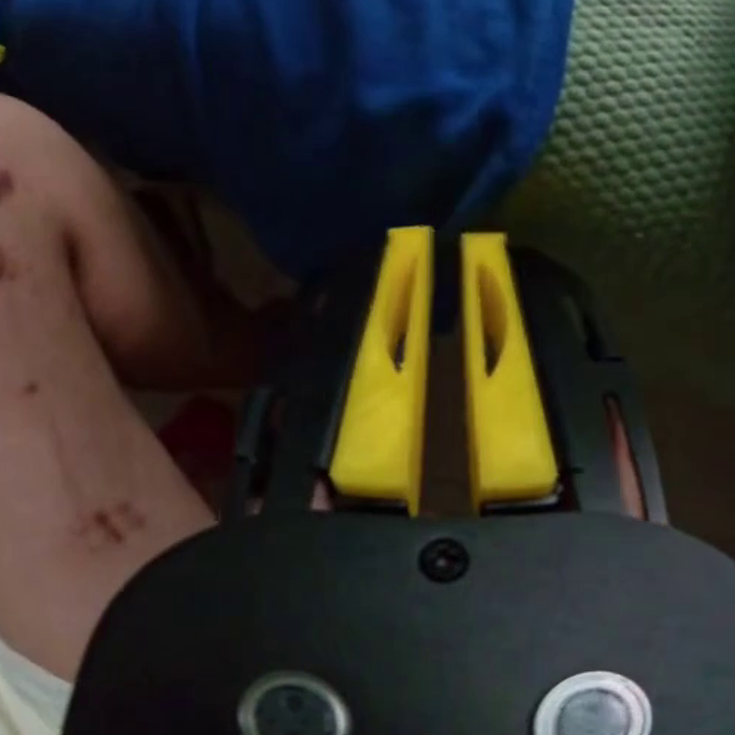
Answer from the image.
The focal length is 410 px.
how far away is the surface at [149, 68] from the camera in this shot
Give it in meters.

It's about 0.184 m away.

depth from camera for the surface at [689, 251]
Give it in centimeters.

Looks like 14.5 cm.

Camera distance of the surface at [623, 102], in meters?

That's 0.126 m.

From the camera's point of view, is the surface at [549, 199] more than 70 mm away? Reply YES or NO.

YES

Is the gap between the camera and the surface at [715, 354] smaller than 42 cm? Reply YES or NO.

YES

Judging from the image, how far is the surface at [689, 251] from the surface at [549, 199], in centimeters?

Around 7.3 cm.

